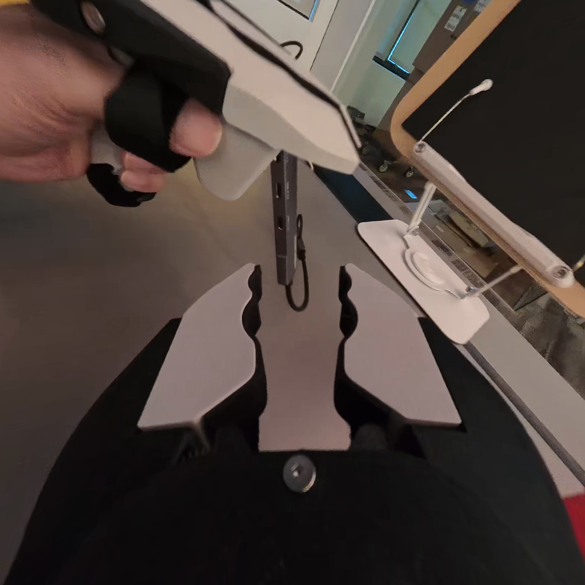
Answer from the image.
The range from the camera to the grey table at (83, 273) is 20.6 cm.
Judging by eye, the hub at (285, 224) is 14.6 cm from the camera.
The depth of the point at (461, 264) is 242.2 cm.
The point at (547, 310) lies at roughly 264.3 cm from the camera.
Of the point at (473, 458) and the point at (454, 18), the more remote from the camera is the point at (454, 18).
The range from the camera to the point at (215, 384) is 7.3 cm.
The segment joining the grey table at (83, 273) and the hub at (285, 224) has a length of 16.1 cm.
The camera sees the point at (100, 328) at a depth of 18.9 cm.
